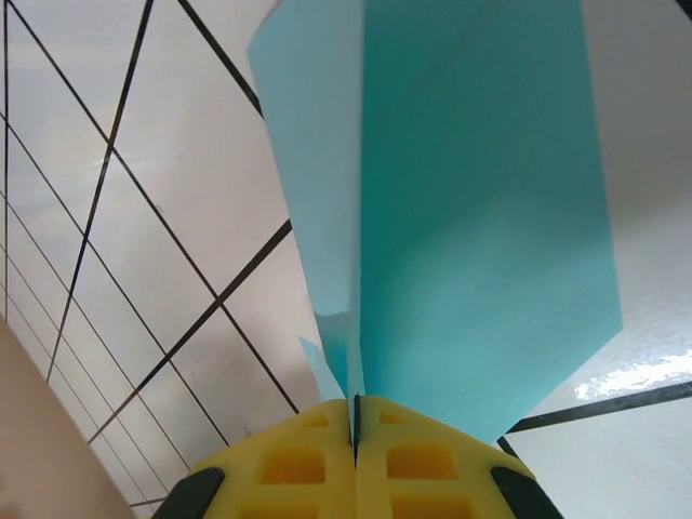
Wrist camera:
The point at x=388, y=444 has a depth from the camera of 7.0 cm.
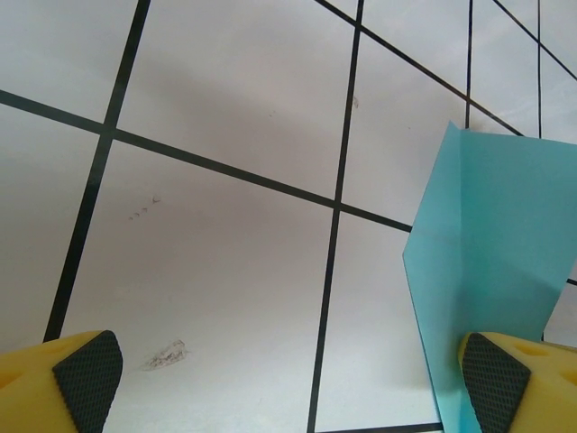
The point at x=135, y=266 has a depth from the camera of 11.9 cm.
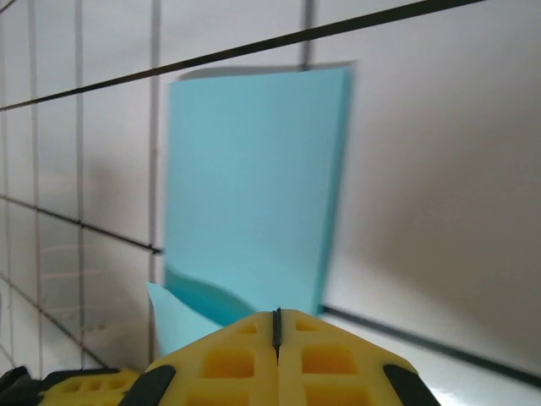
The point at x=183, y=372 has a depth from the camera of 6.2 cm.
